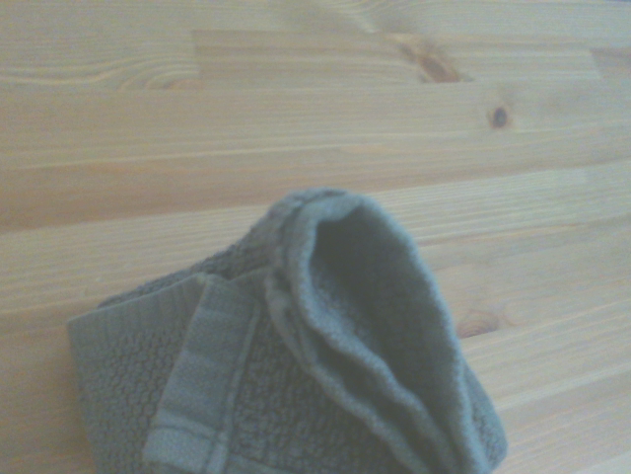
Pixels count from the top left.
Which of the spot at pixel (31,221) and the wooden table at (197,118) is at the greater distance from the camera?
The wooden table at (197,118).

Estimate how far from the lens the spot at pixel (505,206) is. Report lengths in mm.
425 mm.

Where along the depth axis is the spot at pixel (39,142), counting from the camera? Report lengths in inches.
12.9 in.

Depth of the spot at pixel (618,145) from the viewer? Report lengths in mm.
492 mm.

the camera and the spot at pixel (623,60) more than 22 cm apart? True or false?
True.

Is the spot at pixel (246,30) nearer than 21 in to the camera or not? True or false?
True.

